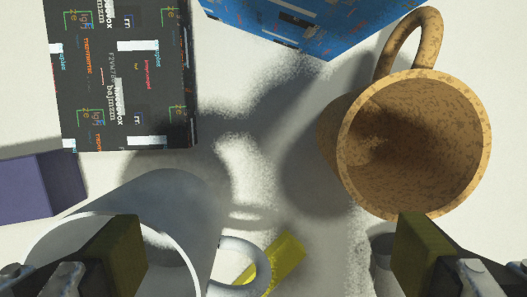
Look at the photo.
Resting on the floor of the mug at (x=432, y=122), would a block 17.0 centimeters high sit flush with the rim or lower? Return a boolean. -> False
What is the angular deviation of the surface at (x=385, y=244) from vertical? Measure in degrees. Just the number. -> 0
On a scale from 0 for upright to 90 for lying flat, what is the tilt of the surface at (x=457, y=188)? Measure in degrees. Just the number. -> 4
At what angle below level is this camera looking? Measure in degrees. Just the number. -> 81
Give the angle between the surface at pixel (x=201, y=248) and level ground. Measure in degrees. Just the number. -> 90
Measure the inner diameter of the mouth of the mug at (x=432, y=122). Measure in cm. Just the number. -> 6.7
